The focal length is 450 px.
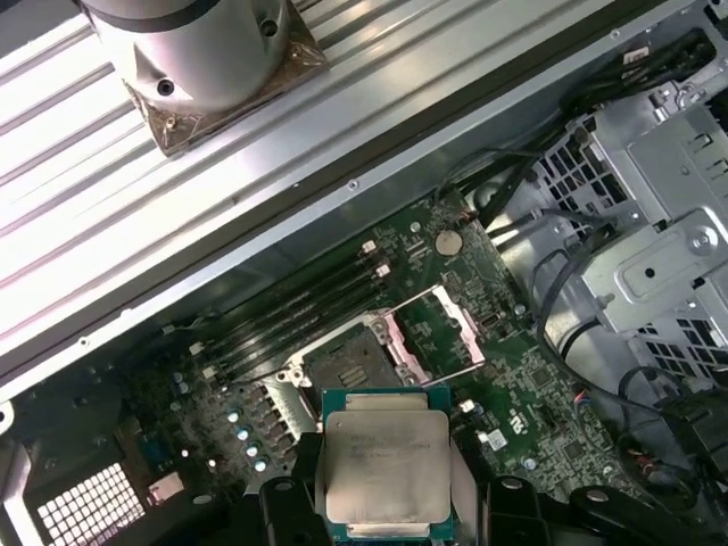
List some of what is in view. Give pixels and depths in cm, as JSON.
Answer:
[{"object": "cpu cover", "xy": [438, 334], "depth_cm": 34.2}]

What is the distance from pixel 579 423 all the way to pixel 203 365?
0.907 ft

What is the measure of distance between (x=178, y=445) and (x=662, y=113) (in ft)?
1.295

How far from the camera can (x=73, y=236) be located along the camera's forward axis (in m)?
0.380

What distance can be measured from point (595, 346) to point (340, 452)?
0.903ft

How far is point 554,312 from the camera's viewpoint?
0.355 meters

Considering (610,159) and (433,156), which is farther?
(610,159)

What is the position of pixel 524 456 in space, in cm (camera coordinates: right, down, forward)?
(12.2, 13.3, 33.4)

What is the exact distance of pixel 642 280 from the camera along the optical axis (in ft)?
0.857

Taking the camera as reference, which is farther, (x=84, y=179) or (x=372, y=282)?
(x=84, y=179)

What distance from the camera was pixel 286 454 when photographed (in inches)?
13.06

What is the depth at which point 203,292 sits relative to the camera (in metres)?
0.274

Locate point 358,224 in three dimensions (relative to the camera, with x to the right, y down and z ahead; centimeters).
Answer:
(-0.2, -3.9, 32.6)

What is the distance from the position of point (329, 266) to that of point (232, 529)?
25.2 cm

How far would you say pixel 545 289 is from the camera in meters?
0.356

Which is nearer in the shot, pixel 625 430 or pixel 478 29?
pixel 625 430

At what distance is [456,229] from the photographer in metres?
0.348

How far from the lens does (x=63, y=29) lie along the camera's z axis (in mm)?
391
